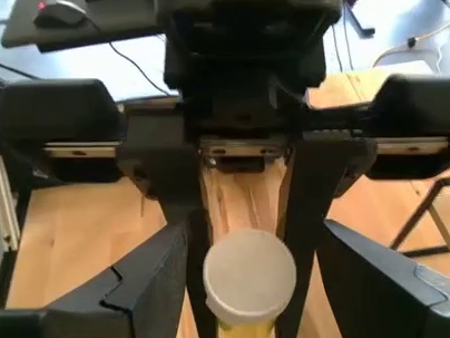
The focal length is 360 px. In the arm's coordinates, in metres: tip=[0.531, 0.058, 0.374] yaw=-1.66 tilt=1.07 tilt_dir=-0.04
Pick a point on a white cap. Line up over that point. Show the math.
White cap: at (250, 264)
Spot straight below the gripper: (258, 236)
Gap right in the image ≈ -0.002 m
Gap up in the image ≈ -0.008 m
Image right, in the arm's axes = (cos(yaw), sin(yaw)) = (cos(-1.66), sin(-1.66)) = (-0.089, -0.996)
Image up, in the arm's axes = (-sin(yaw), cos(yaw)) = (0.996, -0.089)
Move = gap right × image right + gap up × image up = -0.002 × (-0.089, -0.996) + (-0.008) × (0.996, -0.089) = (-0.008, 0.003) m
Goal = tip + move = (0.531, 0.058) + (-0.008, 0.003) = (0.523, 0.061) m
Length of the move = √((-0.008)² + 0.003²) = 0.009 m
Lined up before the move (within 0.02 m)? 0.009 < 0.02, so yes
